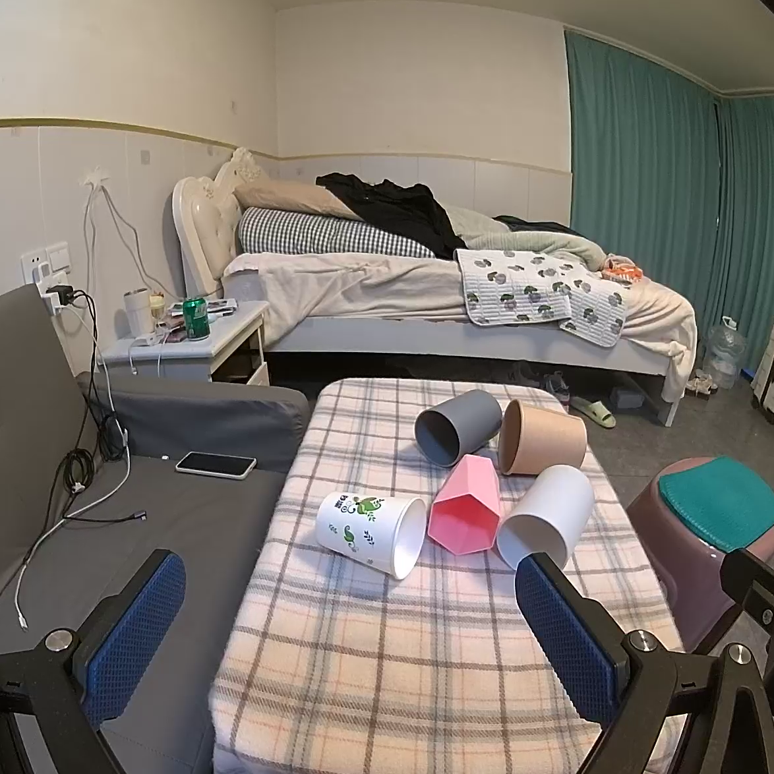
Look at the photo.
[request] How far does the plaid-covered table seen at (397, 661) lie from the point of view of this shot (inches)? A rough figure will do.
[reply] about 11 inches
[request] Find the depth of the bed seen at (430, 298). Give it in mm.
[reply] about 1363 millimeters
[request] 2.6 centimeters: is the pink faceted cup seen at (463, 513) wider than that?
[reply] yes
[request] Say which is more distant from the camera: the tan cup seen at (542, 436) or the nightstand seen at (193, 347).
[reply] the nightstand
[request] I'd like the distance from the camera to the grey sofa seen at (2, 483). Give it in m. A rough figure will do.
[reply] about 0.54 meters
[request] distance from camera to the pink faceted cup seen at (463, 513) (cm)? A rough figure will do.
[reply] about 34 centimeters
